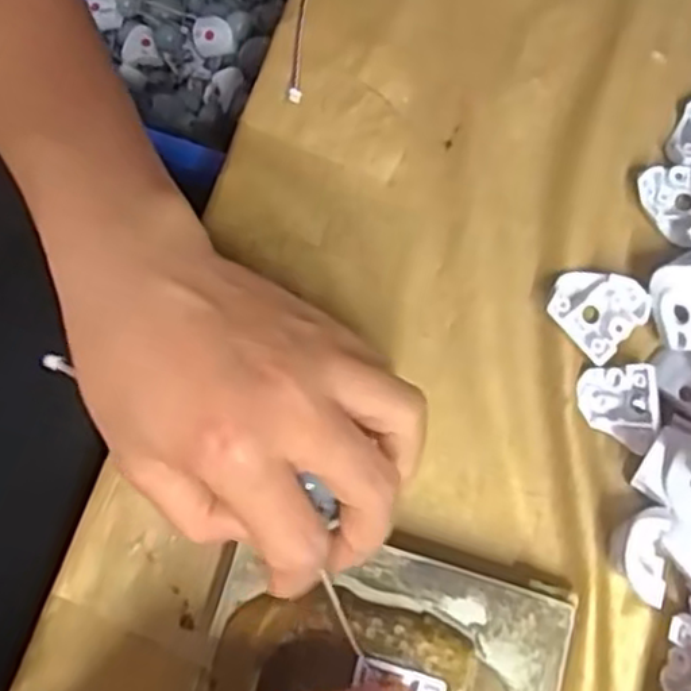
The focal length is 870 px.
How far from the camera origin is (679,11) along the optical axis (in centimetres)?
35.6

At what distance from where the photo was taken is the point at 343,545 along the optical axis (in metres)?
0.284

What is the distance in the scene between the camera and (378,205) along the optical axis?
35.6 centimetres

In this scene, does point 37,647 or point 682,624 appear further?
point 37,647

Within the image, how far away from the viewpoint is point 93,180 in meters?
0.277

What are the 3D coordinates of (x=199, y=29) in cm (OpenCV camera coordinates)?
(-11.4, -24.6, 64.8)

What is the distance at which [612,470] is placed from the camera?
335 millimetres

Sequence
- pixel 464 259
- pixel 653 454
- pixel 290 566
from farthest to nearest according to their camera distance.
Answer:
pixel 464 259
pixel 653 454
pixel 290 566

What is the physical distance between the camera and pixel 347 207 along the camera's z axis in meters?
0.359

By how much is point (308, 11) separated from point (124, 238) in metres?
0.167

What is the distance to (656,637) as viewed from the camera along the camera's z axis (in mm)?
326

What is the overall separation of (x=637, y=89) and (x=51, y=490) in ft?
1.070

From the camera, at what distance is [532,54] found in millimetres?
360

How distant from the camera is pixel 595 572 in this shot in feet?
1.077

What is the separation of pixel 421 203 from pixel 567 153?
0.210 ft

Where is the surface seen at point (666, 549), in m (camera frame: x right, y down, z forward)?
(0.110, 0.068, 0.314)

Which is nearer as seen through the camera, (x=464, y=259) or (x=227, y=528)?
(x=227, y=528)

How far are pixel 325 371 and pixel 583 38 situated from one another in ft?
0.647

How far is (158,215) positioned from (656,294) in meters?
0.183

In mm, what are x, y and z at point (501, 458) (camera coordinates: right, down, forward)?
(59, 40, 339)

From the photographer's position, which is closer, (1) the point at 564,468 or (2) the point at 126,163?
(2) the point at 126,163

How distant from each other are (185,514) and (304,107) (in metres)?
0.179

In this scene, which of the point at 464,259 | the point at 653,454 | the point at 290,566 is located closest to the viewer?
the point at 290,566
